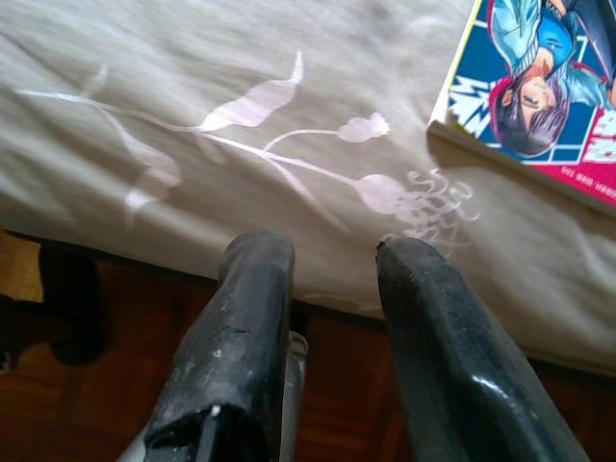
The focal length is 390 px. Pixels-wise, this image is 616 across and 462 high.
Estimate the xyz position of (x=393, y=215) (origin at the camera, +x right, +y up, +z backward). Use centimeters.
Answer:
(5.5, 0.8, -23.4)

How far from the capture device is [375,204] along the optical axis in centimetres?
23.2

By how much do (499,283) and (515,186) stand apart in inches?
2.53

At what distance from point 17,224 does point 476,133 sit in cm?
28.8

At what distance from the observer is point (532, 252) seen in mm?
245

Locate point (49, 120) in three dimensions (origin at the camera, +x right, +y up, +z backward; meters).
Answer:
(-0.138, 0.059, -0.210)

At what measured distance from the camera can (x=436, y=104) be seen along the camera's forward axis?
0.766 ft

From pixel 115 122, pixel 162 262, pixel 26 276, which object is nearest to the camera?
pixel 115 122

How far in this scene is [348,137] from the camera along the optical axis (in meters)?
0.23

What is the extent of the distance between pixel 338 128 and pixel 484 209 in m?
0.10

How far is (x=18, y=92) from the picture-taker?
20.6cm

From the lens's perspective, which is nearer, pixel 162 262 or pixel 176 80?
pixel 176 80

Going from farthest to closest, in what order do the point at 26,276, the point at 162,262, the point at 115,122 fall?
the point at 26,276 → the point at 162,262 → the point at 115,122

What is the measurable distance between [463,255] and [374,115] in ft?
0.34

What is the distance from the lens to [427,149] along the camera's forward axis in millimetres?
233

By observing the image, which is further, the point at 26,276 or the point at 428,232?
the point at 26,276

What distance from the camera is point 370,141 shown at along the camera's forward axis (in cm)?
22.9

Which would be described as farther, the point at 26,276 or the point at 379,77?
the point at 26,276

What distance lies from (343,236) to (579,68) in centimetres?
18.2

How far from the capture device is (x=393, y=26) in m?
0.23

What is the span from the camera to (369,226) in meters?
0.23

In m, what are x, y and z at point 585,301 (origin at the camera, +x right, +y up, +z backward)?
(0.193, -0.050, -0.257)

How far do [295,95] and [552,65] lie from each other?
163 mm
